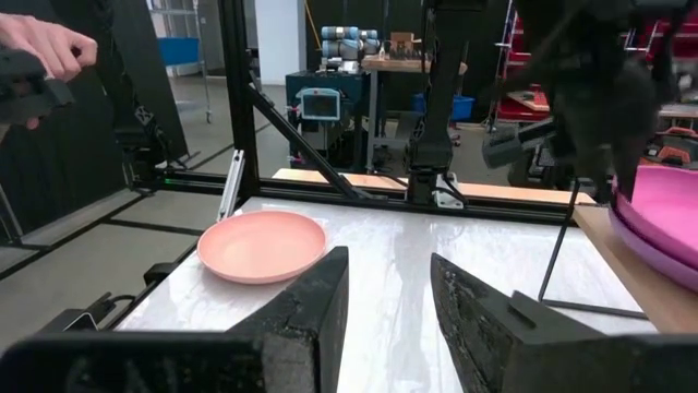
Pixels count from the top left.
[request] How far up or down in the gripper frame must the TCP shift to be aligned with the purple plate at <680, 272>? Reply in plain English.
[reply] The TCP, moving up or down in gripper coordinates to center on the purple plate at <680, 272>, needs to go 8.9 cm down.
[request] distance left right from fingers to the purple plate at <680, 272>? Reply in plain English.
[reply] Taken left-right from the claw, the purple plate at <680, 272> is located 23.7 cm to the right.
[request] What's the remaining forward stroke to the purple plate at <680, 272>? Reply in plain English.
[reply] The axial distance from the jaws to the purple plate at <680, 272> is 13.1 cm.
